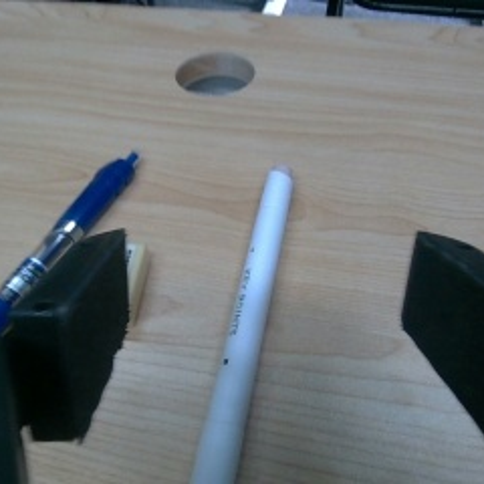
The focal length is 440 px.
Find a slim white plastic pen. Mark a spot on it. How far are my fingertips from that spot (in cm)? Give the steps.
Where the fingertips would meet: at (257, 267), depth ≈ 11.2 cm
Slim white plastic pen: at (249, 311), depth ≈ 15.6 cm
Forward = object depth - fingertip depth = 15.6 - 11.2 = 4.4 cm
Right of the fingertips ≈ 0.0 cm
Down from the fingertips ≈ 1.8 cm
Straight-line distance = √(forward² + right² + down²) = √(4.4² + 0.0² + 1.8²) = 4.8 cm
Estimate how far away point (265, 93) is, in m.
0.259
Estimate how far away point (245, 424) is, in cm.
13.9
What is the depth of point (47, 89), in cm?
27.4
